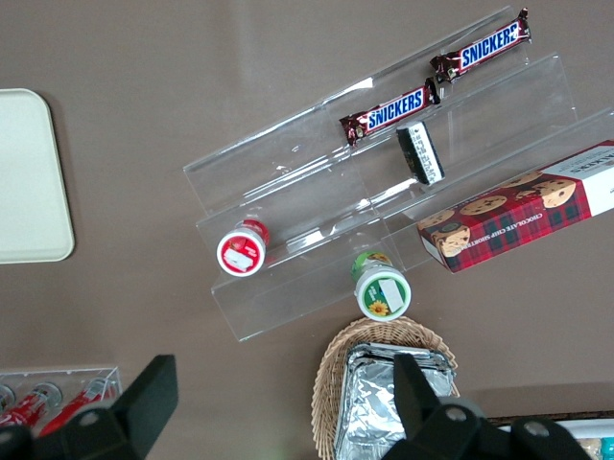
1. the camera and point (322, 356) less than 1000 mm apart?
A: No
B: Yes
B
2. depth from camera for point (507, 213)
A: 359 mm
B: 771 mm
A
3. What depth would a depth sensor at the camera report for point (505, 165)?
A: 556 mm
B: 295 mm
A
4. If you measured straight from point (497, 239) to point (505, 165) with a ruler, what would you get?
A: 243 mm
B: 141 mm
A
5. how much further back is point (498, 380) compared to point (497, 239)
A: 286 mm
B: 193 mm
C: 633 mm
D: 426 mm
A
6. Along the viewing direction, how far away is point (271, 29)?
A: 528 mm
B: 1312 mm
C: 832 mm
A
7. Need depth of point (270, 221) from the camera.
A: 289 mm
B: 580 mm
C: 1163 mm
B
8. Work out how far point (270, 221) is from point (271, 29).
A: 58 mm
B: 97 mm
C: 162 mm
D: 271 mm
D
